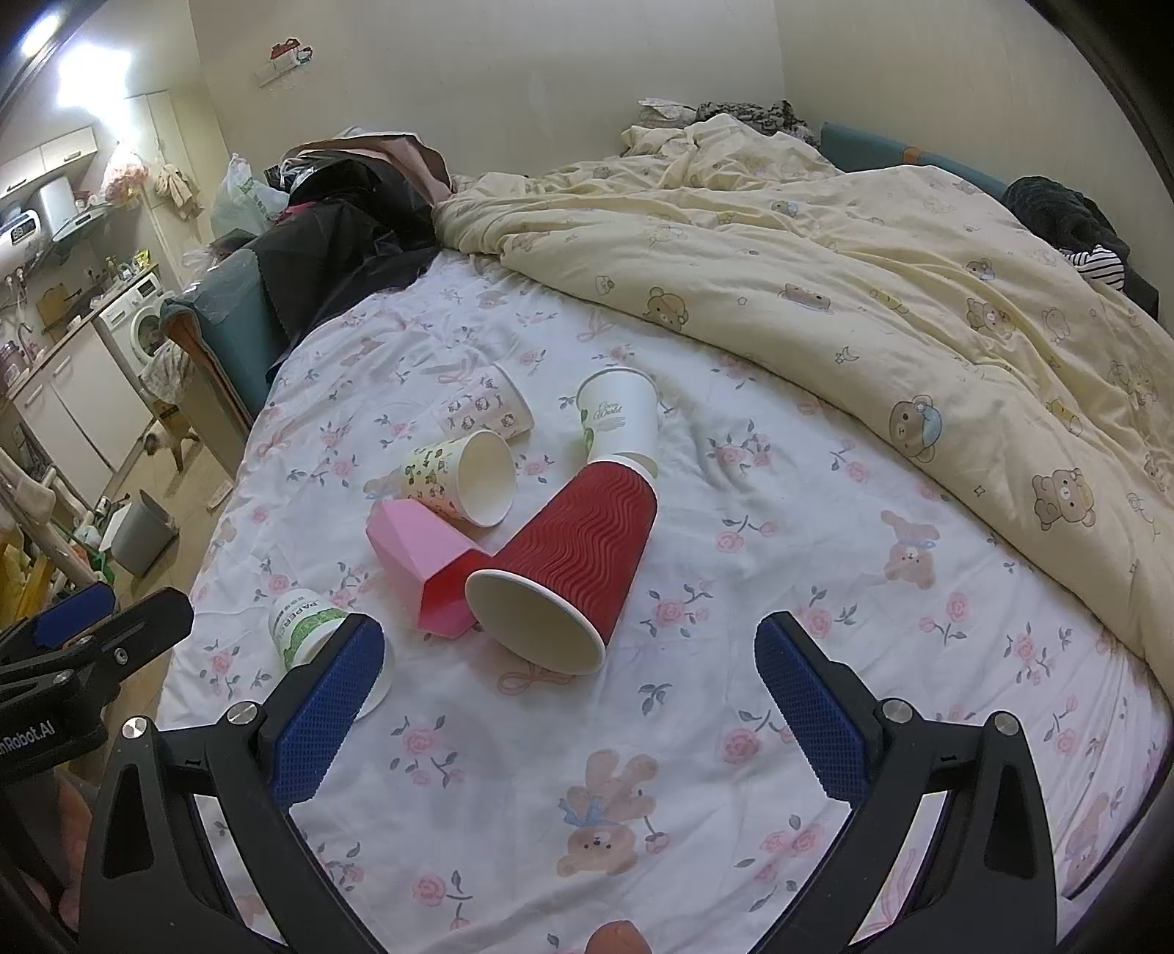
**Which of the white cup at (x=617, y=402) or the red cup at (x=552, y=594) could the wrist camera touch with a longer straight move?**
the white cup

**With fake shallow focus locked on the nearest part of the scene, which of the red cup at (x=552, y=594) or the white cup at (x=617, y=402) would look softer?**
the white cup

